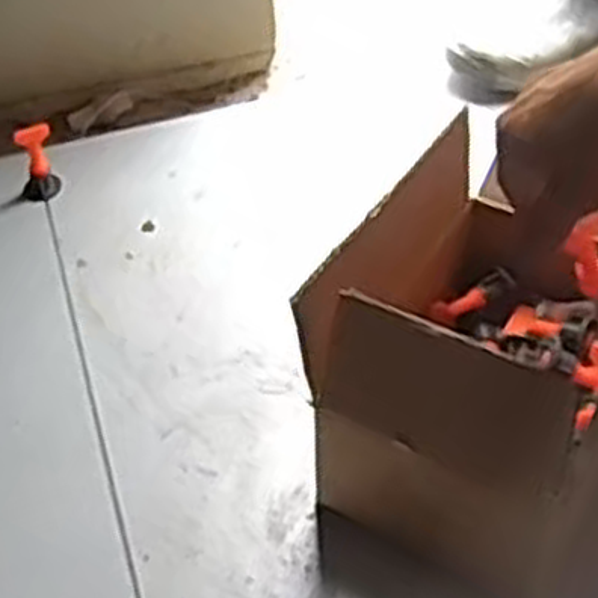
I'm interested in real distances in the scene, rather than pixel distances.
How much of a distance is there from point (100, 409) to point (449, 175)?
1.018 feet

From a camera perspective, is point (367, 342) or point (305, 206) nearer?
point (367, 342)

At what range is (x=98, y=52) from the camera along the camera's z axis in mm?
1128

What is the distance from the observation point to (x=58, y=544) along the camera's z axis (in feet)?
2.472

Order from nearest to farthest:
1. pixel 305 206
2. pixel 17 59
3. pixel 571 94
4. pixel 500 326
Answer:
1. pixel 571 94
2. pixel 500 326
3. pixel 305 206
4. pixel 17 59

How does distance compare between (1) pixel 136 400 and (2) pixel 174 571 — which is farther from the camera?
(1) pixel 136 400

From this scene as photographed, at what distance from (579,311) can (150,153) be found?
437 millimetres

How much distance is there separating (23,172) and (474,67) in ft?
1.423

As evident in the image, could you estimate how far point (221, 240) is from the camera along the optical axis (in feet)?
3.135

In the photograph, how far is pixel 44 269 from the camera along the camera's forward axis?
93.6 cm

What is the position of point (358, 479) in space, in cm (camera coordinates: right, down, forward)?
(3.6, 11.1, 71.1)

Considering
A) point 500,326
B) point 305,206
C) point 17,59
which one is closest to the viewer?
point 500,326

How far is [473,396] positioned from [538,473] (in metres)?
0.053

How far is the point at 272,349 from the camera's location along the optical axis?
2.831 ft

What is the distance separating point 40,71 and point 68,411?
44.3cm

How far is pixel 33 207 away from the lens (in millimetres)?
991

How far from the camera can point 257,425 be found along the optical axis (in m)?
0.816

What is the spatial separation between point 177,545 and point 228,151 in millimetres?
426

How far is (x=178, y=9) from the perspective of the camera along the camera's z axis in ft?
3.646

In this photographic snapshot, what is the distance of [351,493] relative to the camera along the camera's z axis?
72.9 centimetres

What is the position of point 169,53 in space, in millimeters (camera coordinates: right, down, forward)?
(-135, -256, 1140)

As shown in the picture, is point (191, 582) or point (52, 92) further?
point (52, 92)

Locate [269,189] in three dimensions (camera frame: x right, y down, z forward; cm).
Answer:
(-2.7, -10.1, 101.9)
